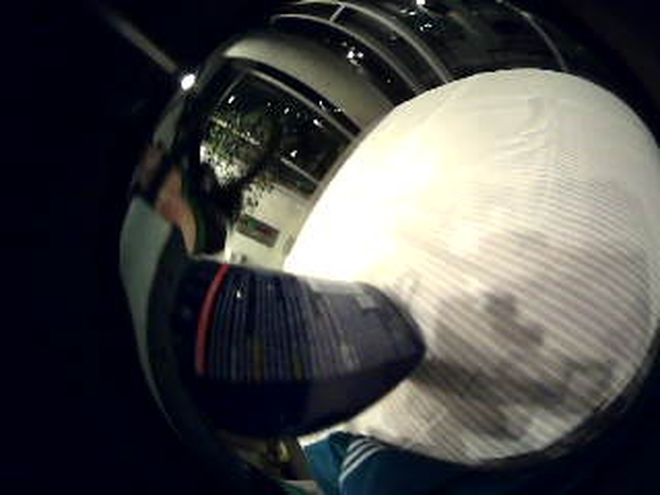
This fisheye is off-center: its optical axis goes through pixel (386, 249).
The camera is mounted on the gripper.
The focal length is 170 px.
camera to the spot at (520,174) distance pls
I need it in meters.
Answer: 0.091 meters
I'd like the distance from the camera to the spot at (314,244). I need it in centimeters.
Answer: 28.7 centimeters
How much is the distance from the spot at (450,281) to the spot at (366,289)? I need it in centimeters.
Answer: 5.3 centimeters
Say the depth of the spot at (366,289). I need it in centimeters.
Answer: 10.1 centimeters
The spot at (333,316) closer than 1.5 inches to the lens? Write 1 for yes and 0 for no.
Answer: 0
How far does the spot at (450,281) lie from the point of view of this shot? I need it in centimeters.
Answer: 10.1 centimeters
